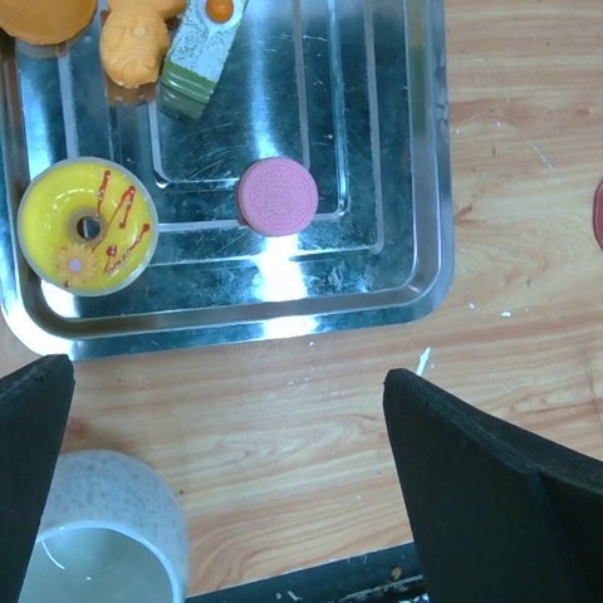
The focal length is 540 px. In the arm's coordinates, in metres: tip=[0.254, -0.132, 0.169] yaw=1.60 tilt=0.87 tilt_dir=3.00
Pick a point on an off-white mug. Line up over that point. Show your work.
Off-white mug: pixel (111, 555)
Where the gripper would land: (174, 334)
Gap right in the image ≈ -0.032 m
Gap up in the image ≈ -0.121 m
Image right, in the arm's axes = (cos(yaw), sin(yaw)) = (cos(1.60), sin(1.60)) = (-0.029, 1.000)
Image up, in the arm's axes = (-sin(yaw), cos(yaw)) = (-1.000, -0.029)
Move = gap right × image right + gap up × image up = -0.032 × (-0.029, 1.000) + (-0.121) × (-1.000, -0.029) = (0.122, -0.028) m
Target = tip + move = (0.254, -0.132) + (0.122, -0.028) = (0.376, -0.160) m
Length of the move = √(0.122² + (-0.028)²) = 0.125 m
Already lined up (within 0.02 m)? 0.125 ≥ 0.02, so no
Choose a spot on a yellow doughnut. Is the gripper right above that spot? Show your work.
Yellow doughnut: pixel (88, 212)
Where the gripper would land: (174, 334)
Gap right in the image ≈ -0.045 m
Gap up in the image ≈ 0.060 m
Image right, in the arm's axes = (cos(yaw), sin(yaw)) = (cos(1.60), sin(1.60)) = (-0.029, 1.000)
Image up, in the arm's axes = (-sin(yaw), cos(yaw)) = (-1.000, -0.029)
Move = gap right × image right + gap up × image up = -0.045 × (-0.029, 1.000) + 0.060 × (-1.000, -0.029) = (-0.059, -0.047) m
Target = tip + move = (0.254, -0.132) + (-0.059, -0.047) = (0.195, -0.179) m
Length of the move = √((-0.059)² + (-0.047)²) = 0.075 m
Lined up (within 0.02 m)? 0.075 ≥ 0.02, so no
